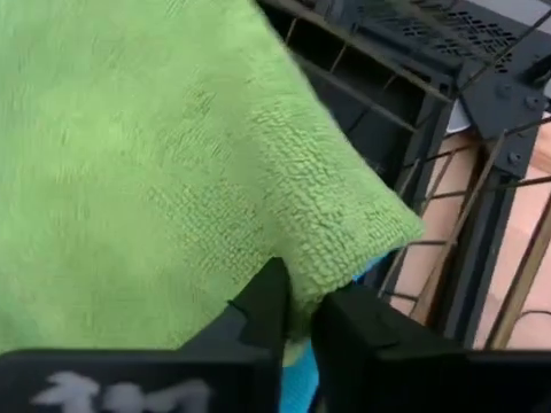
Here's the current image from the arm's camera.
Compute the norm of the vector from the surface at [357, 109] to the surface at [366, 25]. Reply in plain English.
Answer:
The surface at [366, 25] lies at a distance from the surface at [357, 109] of about 5.7 cm.
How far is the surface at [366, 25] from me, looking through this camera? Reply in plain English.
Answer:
The camera's distance to the surface at [366, 25] comes out to 25.3 cm.
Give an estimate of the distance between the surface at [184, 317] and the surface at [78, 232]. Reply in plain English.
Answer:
The surface at [184, 317] and the surface at [78, 232] sit about 5.1 cm from each other.
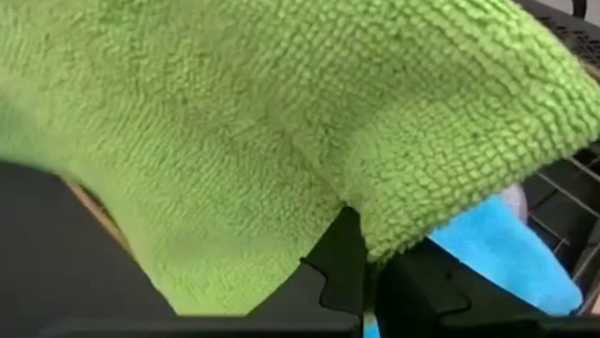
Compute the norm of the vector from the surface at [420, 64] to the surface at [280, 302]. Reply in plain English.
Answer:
The surface at [280, 302] lies at a distance from the surface at [420, 64] of about 5.1 cm.
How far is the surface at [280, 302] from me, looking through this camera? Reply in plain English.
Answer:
The camera's distance to the surface at [280, 302] comes out to 6.2 cm.
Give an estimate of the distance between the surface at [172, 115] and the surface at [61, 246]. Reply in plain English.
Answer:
The surface at [172, 115] and the surface at [61, 246] sit about 26.1 cm from each other.
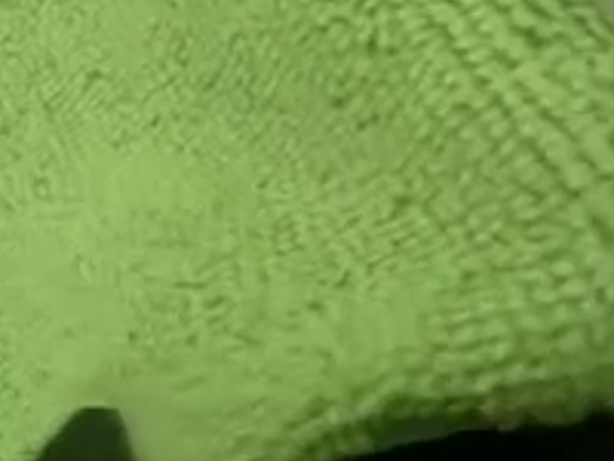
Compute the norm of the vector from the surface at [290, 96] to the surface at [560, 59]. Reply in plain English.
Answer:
The surface at [560, 59] lies at a distance from the surface at [290, 96] of about 2.8 cm.
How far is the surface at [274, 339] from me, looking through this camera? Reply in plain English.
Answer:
The camera's distance to the surface at [274, 339] comes out to 10.2 cm.
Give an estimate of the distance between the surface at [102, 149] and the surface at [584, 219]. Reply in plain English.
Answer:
The surface at [102, 149] and the surface at [584, 219] sit about 5.9 cm from each other.
